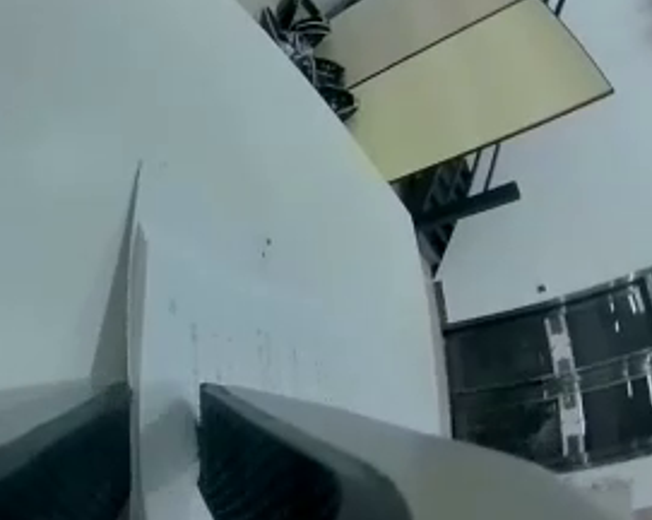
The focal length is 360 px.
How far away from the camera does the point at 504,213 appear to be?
510.9cm

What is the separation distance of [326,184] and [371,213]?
0.375ft

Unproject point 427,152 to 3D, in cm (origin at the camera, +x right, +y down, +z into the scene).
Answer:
(63.1, -62.3, 226.1)

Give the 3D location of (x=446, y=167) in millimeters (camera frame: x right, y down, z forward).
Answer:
(1473, -1057, 4507)

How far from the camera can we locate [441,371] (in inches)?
185.21

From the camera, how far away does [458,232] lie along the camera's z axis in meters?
5.343

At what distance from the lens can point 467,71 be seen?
225.0 centimetres

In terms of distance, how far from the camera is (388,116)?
8.048 feet

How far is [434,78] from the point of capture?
235.5 cm

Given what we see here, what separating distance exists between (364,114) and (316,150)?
2427 millimetres

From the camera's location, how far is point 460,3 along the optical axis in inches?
93.56

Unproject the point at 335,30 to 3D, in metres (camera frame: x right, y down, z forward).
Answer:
(0.211, -1.947, 2.894)

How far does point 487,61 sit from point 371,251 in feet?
7.898

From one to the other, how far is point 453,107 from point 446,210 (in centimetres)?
201.6

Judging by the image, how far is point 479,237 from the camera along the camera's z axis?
5194 millimetres

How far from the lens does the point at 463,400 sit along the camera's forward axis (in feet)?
15.525

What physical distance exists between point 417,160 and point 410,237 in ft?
6.018

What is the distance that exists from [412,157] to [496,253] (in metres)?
3.282
